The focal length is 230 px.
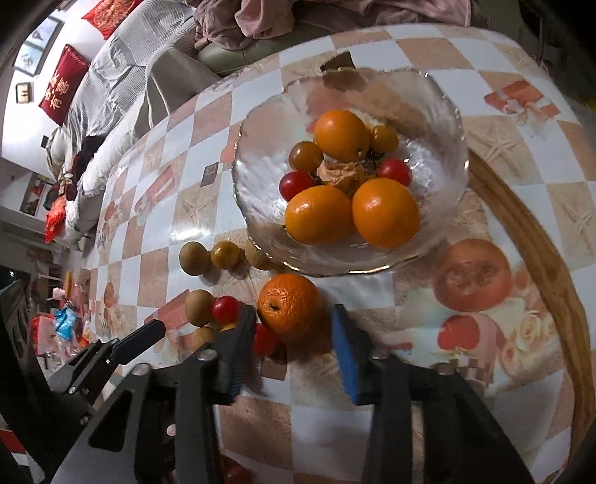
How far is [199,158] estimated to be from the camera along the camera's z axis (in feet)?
0.72

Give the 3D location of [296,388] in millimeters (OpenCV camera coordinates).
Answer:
(3, 84, 126)

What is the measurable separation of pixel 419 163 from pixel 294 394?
16.3 cm

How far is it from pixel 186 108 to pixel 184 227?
204 millimetres

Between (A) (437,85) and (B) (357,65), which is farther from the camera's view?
(B) (357,65)

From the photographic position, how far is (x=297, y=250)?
119 mm

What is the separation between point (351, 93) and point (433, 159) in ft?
0.21

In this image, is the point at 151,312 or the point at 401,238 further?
the point at 151,312

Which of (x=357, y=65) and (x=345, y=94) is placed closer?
(x=345, y=94)

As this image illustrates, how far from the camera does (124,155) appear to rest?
355 mm

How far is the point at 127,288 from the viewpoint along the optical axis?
238mm

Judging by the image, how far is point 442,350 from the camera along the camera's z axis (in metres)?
0.10

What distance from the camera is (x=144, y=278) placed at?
0.22 metres

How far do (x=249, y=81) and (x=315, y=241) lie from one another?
22.7 cm

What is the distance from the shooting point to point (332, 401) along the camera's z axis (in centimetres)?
11.5

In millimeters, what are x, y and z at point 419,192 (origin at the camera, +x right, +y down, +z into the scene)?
(73, -36, 114)

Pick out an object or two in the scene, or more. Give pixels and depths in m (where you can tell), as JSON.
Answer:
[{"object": "glass bowl", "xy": [260, 208]}, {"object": "small orange", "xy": [288, 309], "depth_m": 0.109}]

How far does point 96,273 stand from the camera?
1.031 feet
